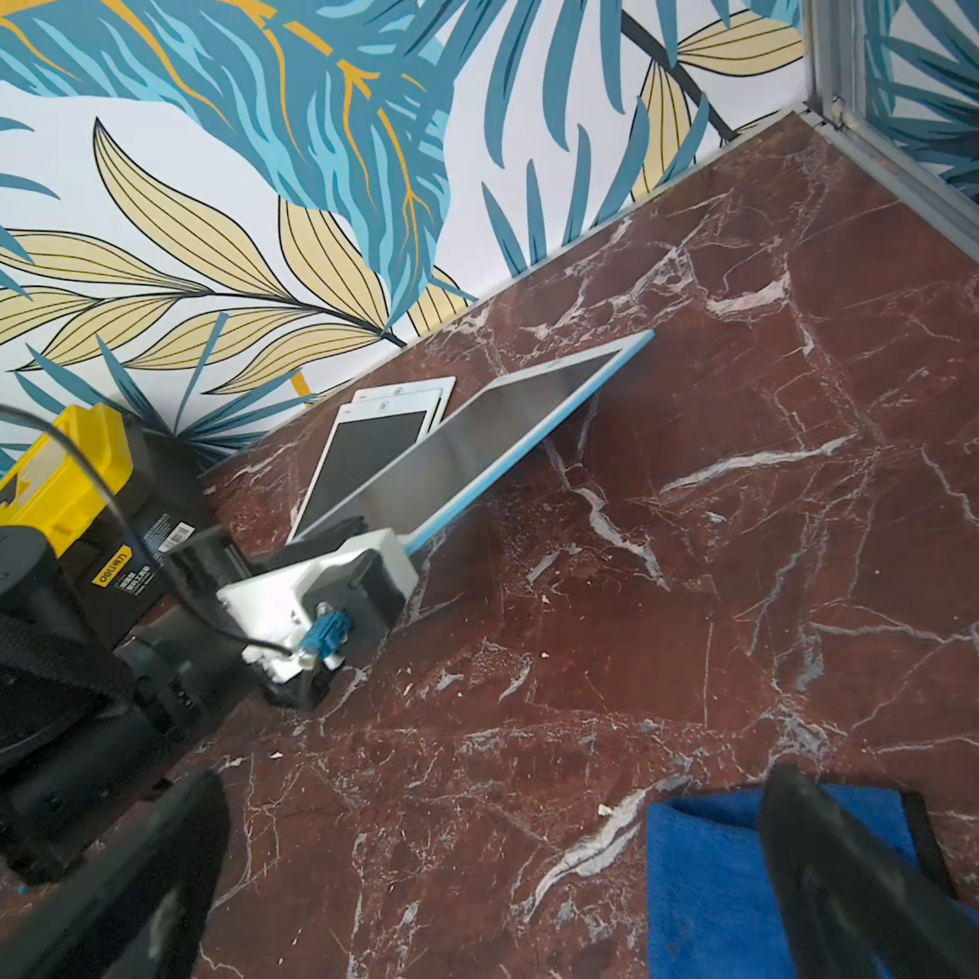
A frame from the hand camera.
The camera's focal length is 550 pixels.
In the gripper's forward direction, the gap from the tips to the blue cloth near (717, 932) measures 94mm.
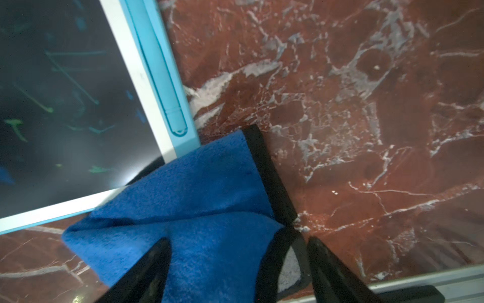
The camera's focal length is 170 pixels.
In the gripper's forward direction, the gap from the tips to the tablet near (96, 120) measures 33mm.
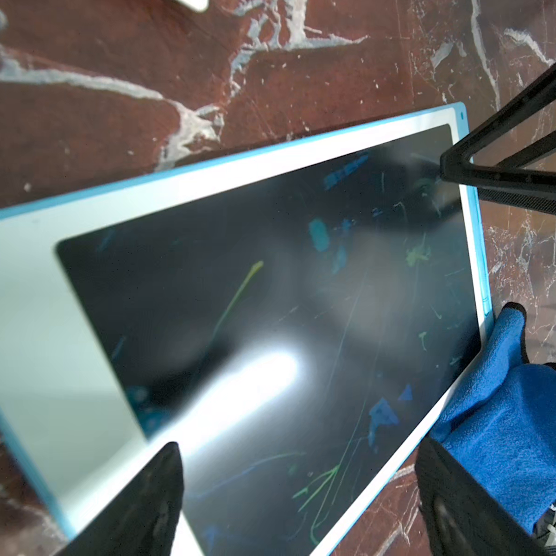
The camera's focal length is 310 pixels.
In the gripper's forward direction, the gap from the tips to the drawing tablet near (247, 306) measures 51mm.
